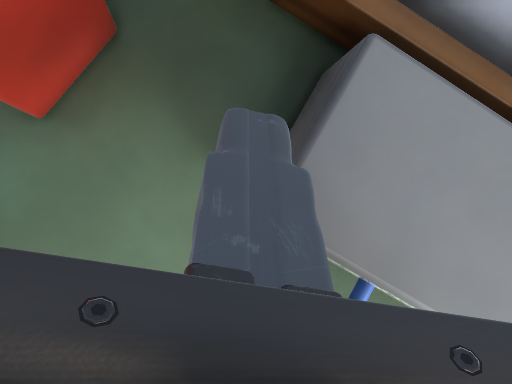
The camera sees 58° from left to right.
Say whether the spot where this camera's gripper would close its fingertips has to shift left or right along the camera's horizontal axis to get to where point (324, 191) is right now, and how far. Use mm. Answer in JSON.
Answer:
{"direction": "right", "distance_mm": 41}

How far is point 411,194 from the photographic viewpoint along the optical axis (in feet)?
0.912

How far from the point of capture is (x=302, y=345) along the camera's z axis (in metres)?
0.061

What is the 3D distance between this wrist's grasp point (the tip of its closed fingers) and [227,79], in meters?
0.223

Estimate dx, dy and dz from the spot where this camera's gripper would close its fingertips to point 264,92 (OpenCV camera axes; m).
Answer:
(0.008, -0.061, 0.215)

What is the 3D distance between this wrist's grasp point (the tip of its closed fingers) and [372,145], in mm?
142

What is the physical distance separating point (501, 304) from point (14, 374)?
0.985 feet

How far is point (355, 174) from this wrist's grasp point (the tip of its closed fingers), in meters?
0.136

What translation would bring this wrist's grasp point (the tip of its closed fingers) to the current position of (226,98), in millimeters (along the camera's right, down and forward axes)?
(-21, -55, 210)

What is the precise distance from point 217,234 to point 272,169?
31 mm

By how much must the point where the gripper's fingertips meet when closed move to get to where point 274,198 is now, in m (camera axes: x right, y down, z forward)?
(0.006, 0.019, -0.043)

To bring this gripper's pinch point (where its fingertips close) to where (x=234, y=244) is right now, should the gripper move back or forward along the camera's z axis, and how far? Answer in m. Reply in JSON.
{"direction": "back", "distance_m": 0.059}

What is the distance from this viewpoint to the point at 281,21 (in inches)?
14.48

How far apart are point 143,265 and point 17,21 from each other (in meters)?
0.191

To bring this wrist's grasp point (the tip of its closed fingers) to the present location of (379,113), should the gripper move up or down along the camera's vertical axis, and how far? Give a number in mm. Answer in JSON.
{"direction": "up", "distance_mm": 29}

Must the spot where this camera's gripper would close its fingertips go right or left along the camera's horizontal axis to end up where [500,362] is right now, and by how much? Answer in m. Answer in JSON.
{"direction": "right", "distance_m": 0.037}

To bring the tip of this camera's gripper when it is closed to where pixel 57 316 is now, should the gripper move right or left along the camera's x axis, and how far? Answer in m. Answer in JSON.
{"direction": "left", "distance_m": 0.022}

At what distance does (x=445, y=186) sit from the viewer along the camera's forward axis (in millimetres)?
281

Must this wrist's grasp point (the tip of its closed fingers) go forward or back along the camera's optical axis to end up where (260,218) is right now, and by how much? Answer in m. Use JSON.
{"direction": "back", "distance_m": 0.049}

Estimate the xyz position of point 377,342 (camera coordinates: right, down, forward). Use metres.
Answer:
(0.017, 0.021, 0.064)
